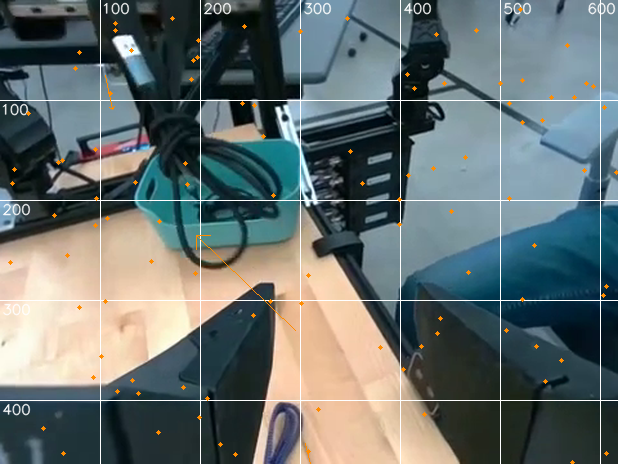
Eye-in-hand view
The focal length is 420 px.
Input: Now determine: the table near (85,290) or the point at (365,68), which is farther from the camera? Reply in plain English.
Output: The point at (365,68) sits farther back.
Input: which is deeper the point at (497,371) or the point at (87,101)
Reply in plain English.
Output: The point at (87,101).
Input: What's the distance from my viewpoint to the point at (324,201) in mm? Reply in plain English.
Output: It's about 751 millimetres away.
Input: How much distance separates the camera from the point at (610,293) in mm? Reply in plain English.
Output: About 694 millimetres.
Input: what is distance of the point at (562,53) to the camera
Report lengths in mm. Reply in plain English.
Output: It's 3103 millimetres away.
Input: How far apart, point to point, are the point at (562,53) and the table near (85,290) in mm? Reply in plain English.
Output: 3657 millimetres
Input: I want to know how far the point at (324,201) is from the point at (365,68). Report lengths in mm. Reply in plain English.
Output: I get 2693 millimetres.
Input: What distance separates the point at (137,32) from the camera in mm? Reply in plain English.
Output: Its depth is about 281 millimetres.
